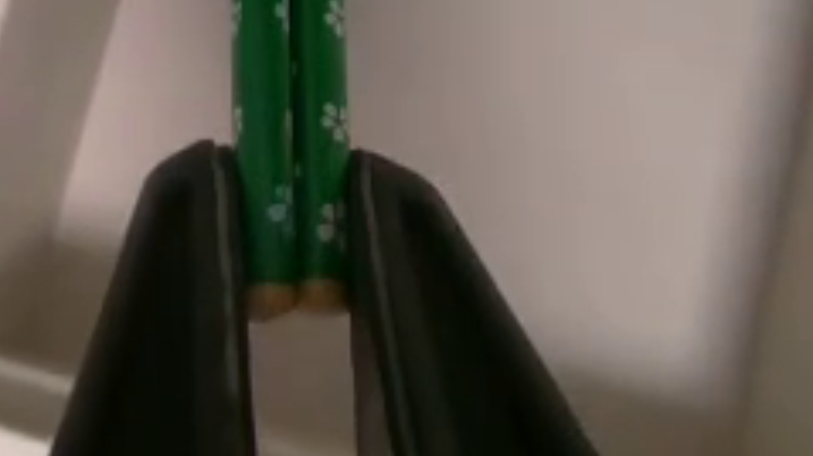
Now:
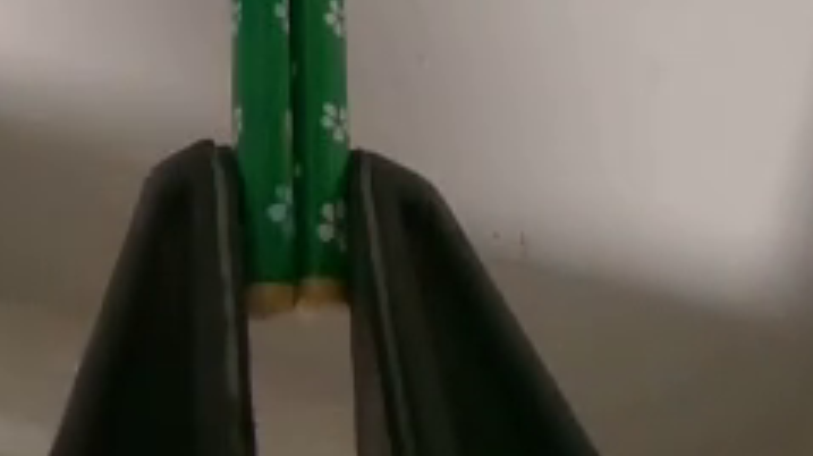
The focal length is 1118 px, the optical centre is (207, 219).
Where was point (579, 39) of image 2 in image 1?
[540, 197]
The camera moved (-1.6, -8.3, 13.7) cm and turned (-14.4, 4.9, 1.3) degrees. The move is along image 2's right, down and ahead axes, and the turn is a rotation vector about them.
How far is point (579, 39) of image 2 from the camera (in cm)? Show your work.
Match in image 1: (540, 197)
Lens distortion: small
With the camera's turn undone = (540, 197) rotated by (14.4, -4.9, -1.3) degrees = (444, -95)
Shift in x = 444 − 579 = -135 px
Pixels from centre = 444 − 207 = 237 px
Depth = (focal length × move right − pixels from centre × move ahead) / shift = (1118 × (-1.6) − 237 × 13.7) / (-135) = (-1788.8 − 3246.9) / (-135) = -5035.7 / (-135) = 37.3 cm
